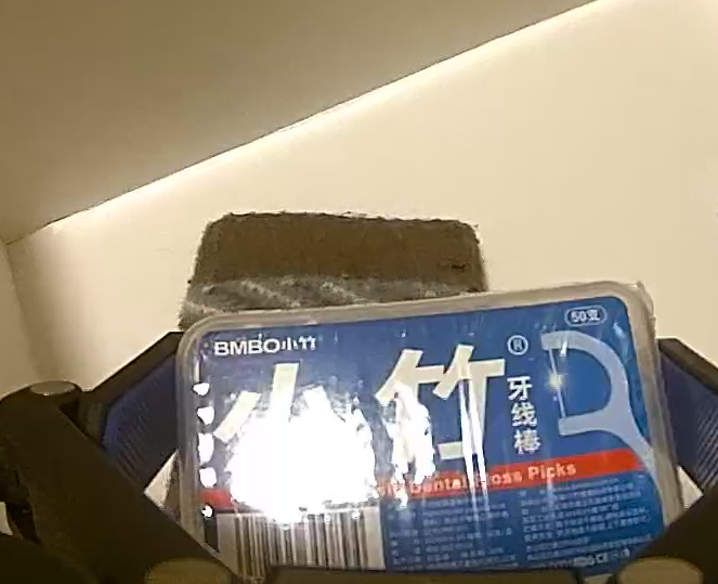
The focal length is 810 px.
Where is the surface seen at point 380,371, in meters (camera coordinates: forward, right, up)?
(0.130, 0.003, -0.013)

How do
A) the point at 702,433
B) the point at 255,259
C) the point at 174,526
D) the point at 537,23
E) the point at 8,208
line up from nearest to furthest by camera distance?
the point at 174,526 < the point at 702,433 < the point at 255,259 < the point at 8,208 < the point at 537,23

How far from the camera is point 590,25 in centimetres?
31.5

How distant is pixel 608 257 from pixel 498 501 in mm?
165

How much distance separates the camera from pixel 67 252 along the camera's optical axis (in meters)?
0.28

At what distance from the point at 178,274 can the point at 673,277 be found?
0.17 m

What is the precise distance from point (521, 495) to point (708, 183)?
200 mm

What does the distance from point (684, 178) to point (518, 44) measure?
88 mm

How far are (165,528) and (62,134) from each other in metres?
0.20

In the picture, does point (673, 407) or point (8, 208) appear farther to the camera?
point (8, 208)

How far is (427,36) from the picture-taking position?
291 millimetres

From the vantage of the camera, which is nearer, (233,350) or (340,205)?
(233,350)

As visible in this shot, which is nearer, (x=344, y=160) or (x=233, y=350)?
(x=233, y=350)

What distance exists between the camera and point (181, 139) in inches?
10.92

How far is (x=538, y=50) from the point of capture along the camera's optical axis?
31.0cm

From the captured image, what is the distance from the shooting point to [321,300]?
0.23 metres

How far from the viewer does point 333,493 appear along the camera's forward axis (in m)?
0.12

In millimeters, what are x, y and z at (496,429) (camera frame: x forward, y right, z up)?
(125, 21, -22)

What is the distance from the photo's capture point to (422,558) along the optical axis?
0.12 metres

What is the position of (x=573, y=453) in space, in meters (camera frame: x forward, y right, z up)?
(0.123, 0.033, -0.026)

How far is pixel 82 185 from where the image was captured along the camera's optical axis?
0.27 m

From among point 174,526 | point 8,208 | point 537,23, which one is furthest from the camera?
point 537,23

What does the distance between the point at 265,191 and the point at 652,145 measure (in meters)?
0.14
